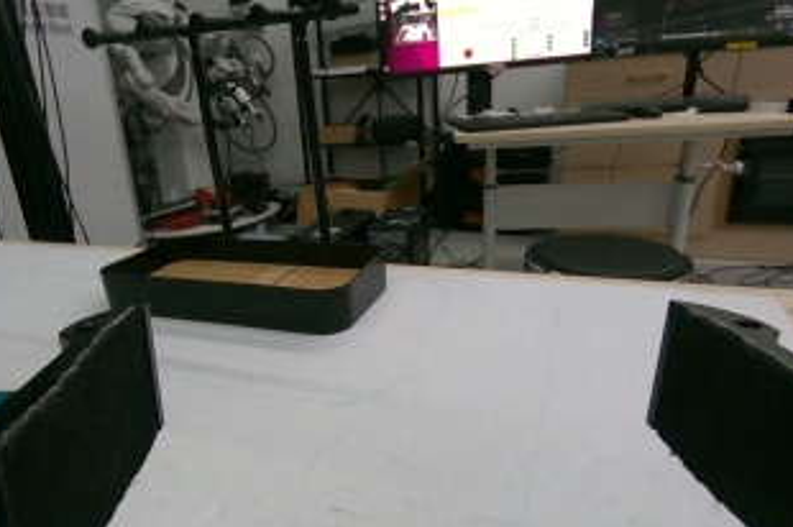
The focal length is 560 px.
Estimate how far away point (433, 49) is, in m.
1.63
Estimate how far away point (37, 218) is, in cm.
113.0
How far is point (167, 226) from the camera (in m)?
2.47
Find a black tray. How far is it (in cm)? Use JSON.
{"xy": [282, 308], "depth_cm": 34.7}
